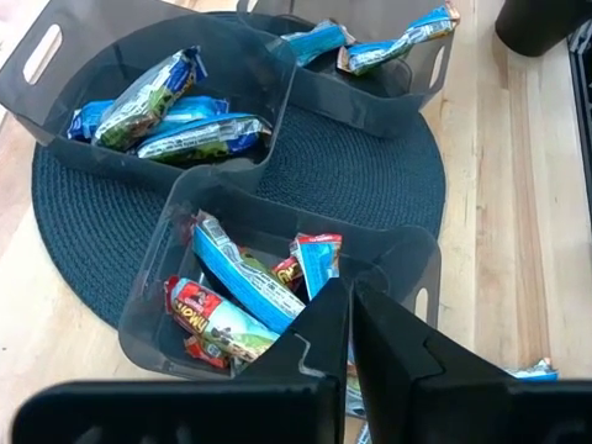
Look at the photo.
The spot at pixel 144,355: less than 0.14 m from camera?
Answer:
No
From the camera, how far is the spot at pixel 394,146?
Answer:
Around 0.416 m
